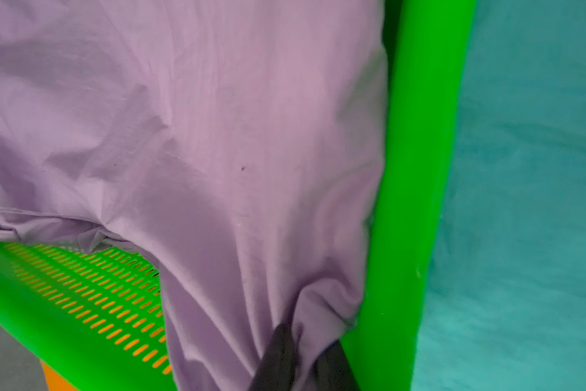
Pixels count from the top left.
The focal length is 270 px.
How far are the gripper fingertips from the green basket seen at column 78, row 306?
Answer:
0.147 m
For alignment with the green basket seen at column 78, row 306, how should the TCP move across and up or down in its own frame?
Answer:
0.132 m to the left, then 0.041 m down
